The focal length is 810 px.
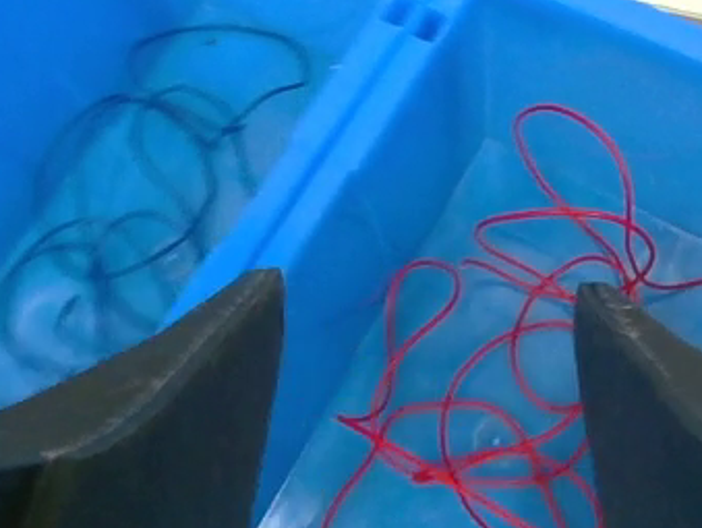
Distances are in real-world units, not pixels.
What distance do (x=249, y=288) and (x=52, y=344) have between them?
0.751 ft

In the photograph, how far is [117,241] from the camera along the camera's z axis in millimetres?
350

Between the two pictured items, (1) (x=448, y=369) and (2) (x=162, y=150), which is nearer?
(1) (x=448, y=369)

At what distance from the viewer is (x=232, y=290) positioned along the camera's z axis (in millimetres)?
136

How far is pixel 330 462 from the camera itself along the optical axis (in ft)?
1.019

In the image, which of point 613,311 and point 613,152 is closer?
point 613,311

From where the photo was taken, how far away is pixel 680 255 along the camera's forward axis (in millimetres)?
310

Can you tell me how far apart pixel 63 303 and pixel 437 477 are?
16.7 centimetres

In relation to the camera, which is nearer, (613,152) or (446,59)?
(446,59)

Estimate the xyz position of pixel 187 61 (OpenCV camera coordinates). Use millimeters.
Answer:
(-73, -92, 371)

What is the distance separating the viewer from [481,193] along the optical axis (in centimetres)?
33.3

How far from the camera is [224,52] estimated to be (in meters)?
0.369

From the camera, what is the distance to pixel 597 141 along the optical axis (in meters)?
0.288

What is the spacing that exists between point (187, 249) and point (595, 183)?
0.554 ft

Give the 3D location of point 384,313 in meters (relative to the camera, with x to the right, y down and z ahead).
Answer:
(0.014, 0.019, 0.323)

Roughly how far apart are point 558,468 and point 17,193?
239 mm

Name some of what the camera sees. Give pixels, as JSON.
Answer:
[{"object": "red cables", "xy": [429, 471]}]

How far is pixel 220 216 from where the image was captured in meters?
0.346
